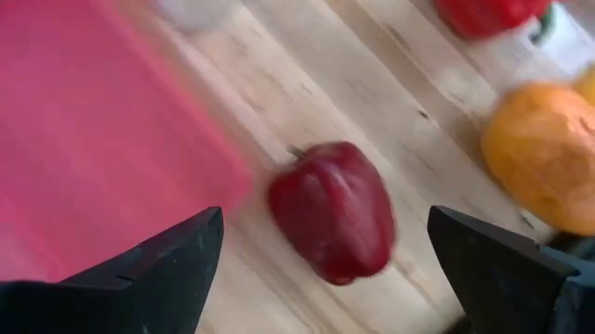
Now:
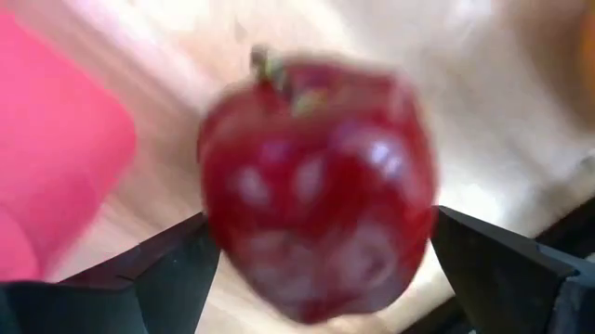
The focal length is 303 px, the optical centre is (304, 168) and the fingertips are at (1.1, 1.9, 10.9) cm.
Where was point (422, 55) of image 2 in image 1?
[403, 147]
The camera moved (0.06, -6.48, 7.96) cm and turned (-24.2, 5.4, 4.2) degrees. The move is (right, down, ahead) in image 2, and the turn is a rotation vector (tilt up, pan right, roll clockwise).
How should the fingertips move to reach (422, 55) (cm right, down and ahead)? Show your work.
Match in image 1: (403, 147)
Lens distortion: small
Corrected for the turn = (403, 147) rotated by (24.2, -5.4, -4.2) degrees = (376, 1)
Disparity in y = 1 - 55 = -54 px
Pixels from centre = 1 - 168 = -167 px
Depth = (focal length × move down - pixels from centre × move ahead) / disparity = (303 × (-6.48) - (-167) × 7.96) / (-54) = (-1963.44 - (-1329.32)) / (-54) = -634.12 / (-54) = 11.7 cm
Right of the camera = (x - centre x) × depth / focal length = (422 - 304) × 11.7 / 303 = 4.6 cm
Down from the camera = (y - centre y) × depth / focal length = (55 - 168) × 11.7 / 303 = -4.4 cm
Offset = (right, down, depth) - fingertips = (4.6, -4.4, 11.7) - (1.1, 1.9, 10.9) = (3.5, -6.3, 0.8) cm
Would the fingertips close on that exact spot? no
